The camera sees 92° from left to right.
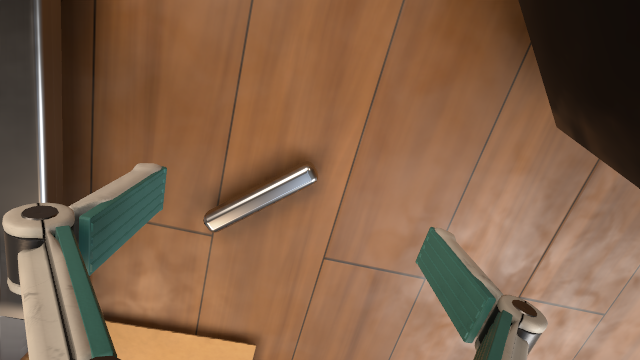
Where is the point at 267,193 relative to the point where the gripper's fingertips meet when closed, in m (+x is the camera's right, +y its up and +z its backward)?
(-0.030, 0.010, -0.068)

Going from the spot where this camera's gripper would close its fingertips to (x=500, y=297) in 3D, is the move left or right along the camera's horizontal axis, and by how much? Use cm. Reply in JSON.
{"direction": "right", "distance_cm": 8.3}

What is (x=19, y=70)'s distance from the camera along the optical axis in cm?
18.5

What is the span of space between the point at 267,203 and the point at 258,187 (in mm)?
14

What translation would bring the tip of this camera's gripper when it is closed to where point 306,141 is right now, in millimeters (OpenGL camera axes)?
(0, 51, -73)

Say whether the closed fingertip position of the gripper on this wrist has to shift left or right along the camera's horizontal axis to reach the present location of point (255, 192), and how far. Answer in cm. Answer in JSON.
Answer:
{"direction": "left", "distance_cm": 3.9}

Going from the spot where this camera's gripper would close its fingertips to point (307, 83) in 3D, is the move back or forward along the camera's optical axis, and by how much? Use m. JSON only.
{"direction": "forward", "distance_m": 0.059}

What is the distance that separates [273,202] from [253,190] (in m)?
0.018

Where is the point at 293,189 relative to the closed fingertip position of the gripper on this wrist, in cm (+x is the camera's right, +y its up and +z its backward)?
(-1.0, 1.3, -6.8)

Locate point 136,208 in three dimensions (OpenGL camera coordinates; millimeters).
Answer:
(-79, -12, -133)

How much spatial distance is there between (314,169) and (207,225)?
9.6cm

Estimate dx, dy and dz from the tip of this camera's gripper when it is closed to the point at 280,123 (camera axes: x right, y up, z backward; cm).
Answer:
(-2.0, 6.4, -6.8)

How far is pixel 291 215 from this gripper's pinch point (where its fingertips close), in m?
0.096

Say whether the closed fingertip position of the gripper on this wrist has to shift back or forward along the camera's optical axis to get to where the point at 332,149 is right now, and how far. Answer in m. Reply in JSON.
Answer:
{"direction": "forward", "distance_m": 0.077}

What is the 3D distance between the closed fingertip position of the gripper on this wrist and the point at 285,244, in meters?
0.112

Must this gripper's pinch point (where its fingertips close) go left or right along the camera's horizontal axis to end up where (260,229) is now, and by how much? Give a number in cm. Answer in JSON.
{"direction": "left", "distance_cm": 4.1}

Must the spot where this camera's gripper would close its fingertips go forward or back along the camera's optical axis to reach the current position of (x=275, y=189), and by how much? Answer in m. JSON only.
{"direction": "forward", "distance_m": 0.067}

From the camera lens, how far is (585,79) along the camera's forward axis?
0.330ft

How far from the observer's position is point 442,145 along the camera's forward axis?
250 millimetres

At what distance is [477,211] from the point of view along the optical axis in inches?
10.71
